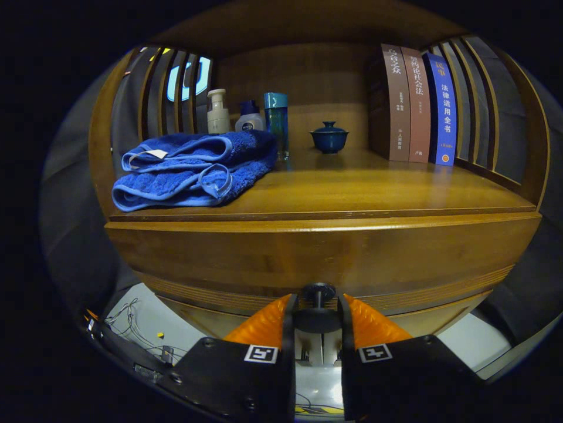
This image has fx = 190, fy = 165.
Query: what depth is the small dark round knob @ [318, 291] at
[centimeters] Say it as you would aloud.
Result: Thirteen centimetres.
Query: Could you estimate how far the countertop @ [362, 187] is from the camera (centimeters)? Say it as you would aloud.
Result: Fifteen centimetres.
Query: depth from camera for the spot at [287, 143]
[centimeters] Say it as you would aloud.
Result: Thirty-three centimetres.
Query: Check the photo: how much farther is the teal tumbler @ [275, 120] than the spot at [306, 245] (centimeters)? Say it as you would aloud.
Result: Eighteen centimetres.
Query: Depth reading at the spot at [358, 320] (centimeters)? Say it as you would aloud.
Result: Nine centimetres.
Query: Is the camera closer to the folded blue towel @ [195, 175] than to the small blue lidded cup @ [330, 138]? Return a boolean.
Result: True
